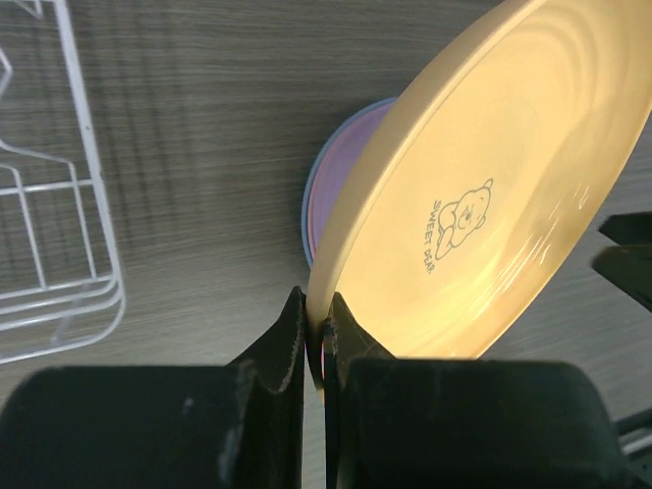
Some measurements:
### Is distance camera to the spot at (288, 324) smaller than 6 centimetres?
No.

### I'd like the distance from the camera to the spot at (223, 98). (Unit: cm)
Around 29.6 centimetres.

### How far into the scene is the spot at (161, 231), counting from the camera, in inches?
Around 11.3 inches.

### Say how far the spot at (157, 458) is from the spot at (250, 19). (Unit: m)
Around 0.329 metres.

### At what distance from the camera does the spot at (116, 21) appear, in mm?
Around 267 millimetres.

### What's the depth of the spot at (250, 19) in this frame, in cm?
Around 29.7 centimetres.

